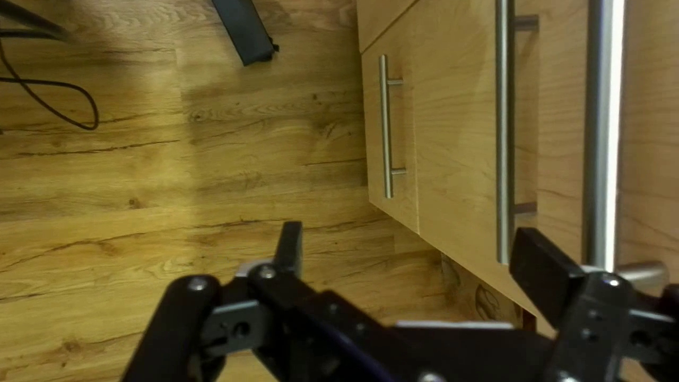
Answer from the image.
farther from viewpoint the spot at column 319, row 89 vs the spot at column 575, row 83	The spot at column 319, row 89.
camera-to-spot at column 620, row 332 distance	8.7 centimetres.
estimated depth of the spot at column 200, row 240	86.7 centimetres.
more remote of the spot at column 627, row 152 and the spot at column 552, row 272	The spot at column 627, row 152.
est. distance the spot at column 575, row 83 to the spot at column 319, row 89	68.4 centimetres.
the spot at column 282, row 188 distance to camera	88.0 centimetres.
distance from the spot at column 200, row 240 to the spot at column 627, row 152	81.9 centimetres.
